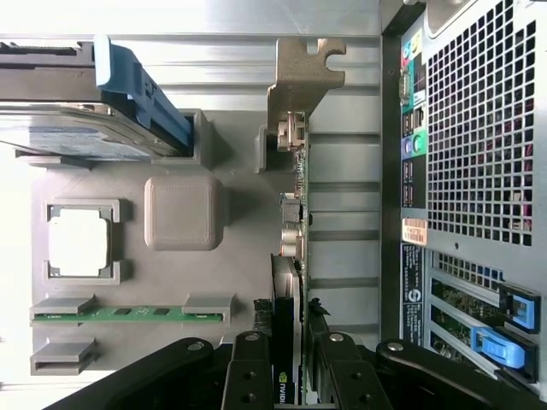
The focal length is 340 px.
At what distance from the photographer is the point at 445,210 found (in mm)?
202

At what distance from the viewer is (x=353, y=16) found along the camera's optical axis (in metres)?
0.274

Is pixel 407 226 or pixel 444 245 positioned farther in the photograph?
pixel 407 226

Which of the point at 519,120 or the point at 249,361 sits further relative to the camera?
the point at 519,120

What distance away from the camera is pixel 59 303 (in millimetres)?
248

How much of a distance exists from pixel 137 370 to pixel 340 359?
0.177 ft

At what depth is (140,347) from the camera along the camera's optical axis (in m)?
0.269

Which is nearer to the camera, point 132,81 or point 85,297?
point 132,81

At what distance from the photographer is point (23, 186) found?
0.270 metres

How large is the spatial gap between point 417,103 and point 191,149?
0.161m

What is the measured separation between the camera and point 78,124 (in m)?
0.138

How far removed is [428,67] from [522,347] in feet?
0.561

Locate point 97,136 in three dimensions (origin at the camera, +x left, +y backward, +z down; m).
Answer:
(0.085, -0.162, -0.035)

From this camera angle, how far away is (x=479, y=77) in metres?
0.171

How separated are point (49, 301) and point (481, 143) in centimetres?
30.6

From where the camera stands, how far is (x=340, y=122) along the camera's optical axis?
0.277m

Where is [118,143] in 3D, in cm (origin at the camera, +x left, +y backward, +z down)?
(8.5, -18.4, -3.6)

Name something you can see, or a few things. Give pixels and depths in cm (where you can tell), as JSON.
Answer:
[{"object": "matt grey plastic tray", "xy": [185, 282], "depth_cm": 27.0}, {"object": "dull metal bracket", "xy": [302, 81]}, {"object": "computer case", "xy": [479, 129], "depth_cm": 17.0}, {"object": "gpu", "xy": [295, 248], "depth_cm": 15.2}]
